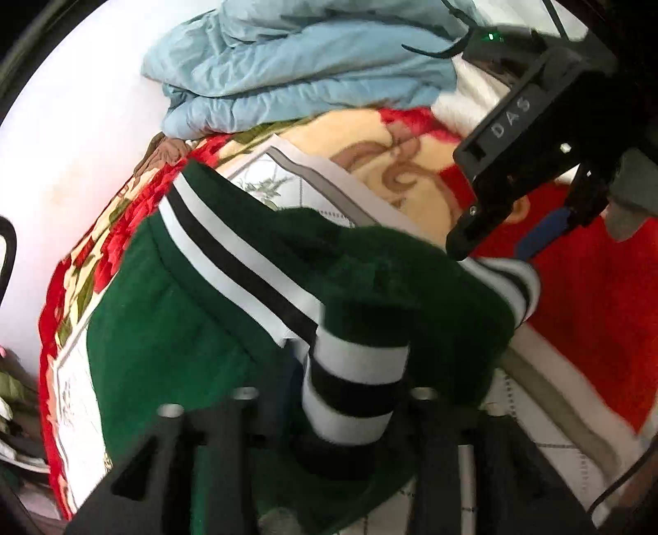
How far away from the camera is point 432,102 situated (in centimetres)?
39.2

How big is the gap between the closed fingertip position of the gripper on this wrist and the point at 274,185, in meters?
0.295

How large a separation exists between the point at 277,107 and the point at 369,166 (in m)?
0.318

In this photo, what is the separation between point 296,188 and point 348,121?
200 mm

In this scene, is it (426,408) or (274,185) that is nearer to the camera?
(426,408)

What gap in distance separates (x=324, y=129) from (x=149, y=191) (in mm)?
510

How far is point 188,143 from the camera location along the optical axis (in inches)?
22.43

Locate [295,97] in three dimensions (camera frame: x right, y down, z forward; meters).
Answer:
(-0.083, -0.407, 0.454)

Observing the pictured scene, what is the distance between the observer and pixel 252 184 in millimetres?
372

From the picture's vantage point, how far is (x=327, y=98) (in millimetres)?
449

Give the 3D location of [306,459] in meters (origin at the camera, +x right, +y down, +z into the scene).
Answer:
(-0.009, 0.063, 0.071)

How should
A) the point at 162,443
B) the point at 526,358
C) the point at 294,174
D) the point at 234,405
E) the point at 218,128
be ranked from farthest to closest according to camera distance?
the point at 218,128, the point at 294,174, the point at 526,358, the point at 234,405, the point at 162,443

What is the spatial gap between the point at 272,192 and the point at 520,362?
36.9 centimetres

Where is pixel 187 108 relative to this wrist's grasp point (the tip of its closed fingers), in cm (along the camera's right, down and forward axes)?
(-40.4, -50.5, 36.0)

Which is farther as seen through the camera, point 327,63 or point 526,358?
point 327,63

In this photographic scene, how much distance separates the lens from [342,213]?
287 millimetres

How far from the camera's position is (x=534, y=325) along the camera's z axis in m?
0.176

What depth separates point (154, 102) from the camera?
0.648 metres

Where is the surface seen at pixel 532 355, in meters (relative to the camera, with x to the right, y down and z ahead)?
(0.179, 0.070, 0.164)

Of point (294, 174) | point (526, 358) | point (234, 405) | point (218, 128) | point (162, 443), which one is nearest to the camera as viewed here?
point (162, 443)

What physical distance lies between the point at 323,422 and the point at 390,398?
23 mm

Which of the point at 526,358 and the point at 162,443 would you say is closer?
the point at 162,443

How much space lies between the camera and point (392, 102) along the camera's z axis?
0.413m

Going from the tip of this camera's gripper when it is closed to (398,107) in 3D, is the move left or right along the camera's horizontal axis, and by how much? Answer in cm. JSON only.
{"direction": "right", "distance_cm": 13.3}

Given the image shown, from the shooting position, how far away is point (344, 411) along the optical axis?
0.069 metres

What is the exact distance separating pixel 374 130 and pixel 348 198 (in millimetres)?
183

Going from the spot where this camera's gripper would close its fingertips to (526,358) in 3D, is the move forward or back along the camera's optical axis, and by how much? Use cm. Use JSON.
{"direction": "forward", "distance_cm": 3.5}
